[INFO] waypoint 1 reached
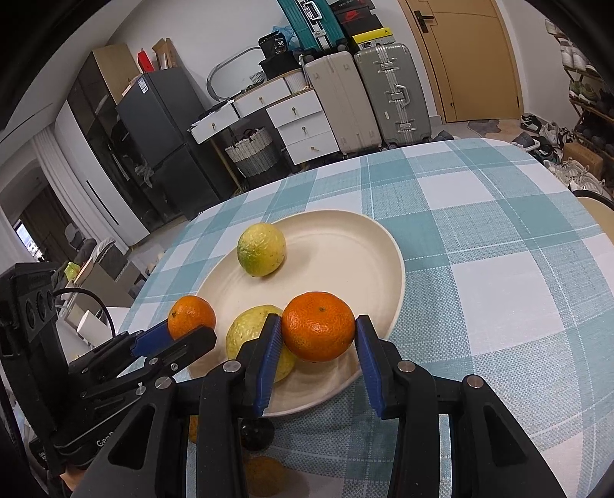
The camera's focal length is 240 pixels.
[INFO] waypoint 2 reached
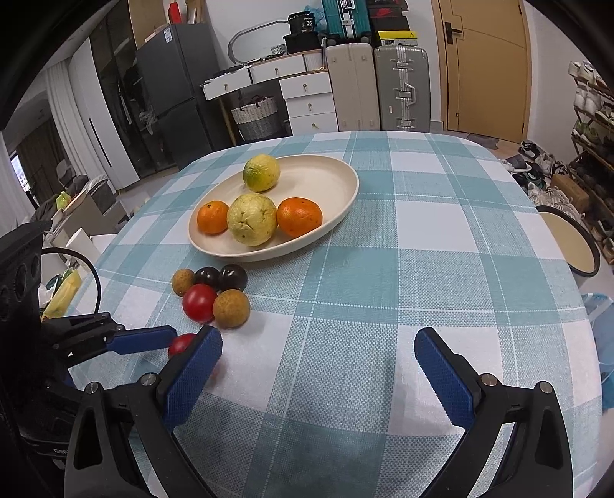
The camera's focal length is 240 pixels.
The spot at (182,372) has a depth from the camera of 69 mm.
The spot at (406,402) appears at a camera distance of 117 mm.
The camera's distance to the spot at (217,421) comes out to 122 mm.
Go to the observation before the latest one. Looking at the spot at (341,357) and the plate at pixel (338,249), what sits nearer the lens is the spot at (341,357).
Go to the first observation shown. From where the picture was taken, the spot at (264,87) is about 1216 mm away.
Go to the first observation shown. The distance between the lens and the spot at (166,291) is 327 mm.
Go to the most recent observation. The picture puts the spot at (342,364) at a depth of 142 mm.
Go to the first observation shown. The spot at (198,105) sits 1523 mm from the camera.
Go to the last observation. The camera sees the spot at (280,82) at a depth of 1286 mm.
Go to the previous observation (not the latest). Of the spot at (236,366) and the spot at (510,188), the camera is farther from the spot at (510,188).
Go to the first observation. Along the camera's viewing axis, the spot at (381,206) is 258 mm out.
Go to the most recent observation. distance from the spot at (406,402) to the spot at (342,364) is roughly 49 mm
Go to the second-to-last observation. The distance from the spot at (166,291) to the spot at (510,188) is 506 mm.
